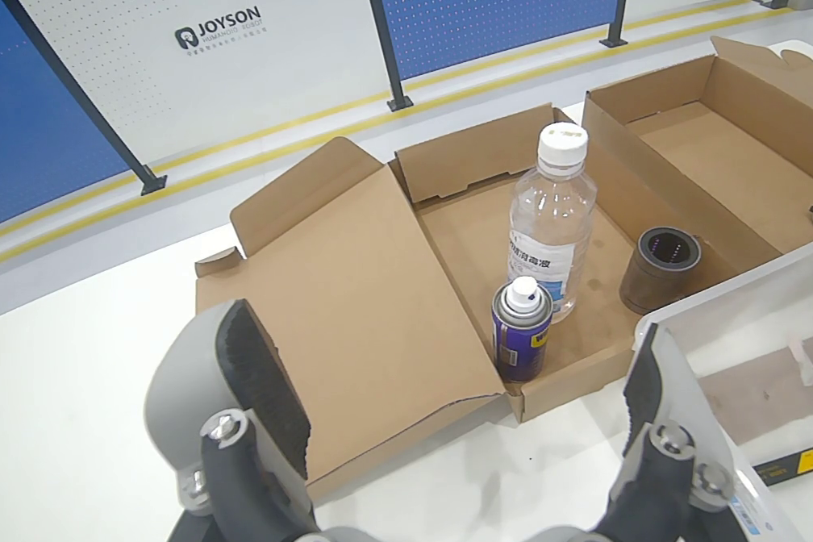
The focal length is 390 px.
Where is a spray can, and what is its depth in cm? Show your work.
Pixel: (520, 331)
Edges: (493, 329), (548, 329)
Span in the image = 548 − 493 = 55 px
Actual span ≈ 4.0 cm
Distance from the camera = focal length × actual span / span in the image = 390 × 4.0 / 55 = 28.4 cm
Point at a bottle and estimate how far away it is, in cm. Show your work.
Pixel: (552, 218)
Edges: (509, 216), (592, 225)
Span in the image = √((592 − 509)² + (225 − 216)²) = 83 px
Actual span ≈ 6.0 cm
Distance from the camera = focal length × actual span / span in the image = 390 × 6.0 / 83 = 28.2 cm
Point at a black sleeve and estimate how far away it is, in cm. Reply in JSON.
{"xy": [661, 265], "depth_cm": 31.3}
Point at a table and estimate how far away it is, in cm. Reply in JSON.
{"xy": [64, 428], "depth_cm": 37.2}
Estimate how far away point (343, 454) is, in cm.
28.9
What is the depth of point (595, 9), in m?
2.26
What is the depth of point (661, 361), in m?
0.10
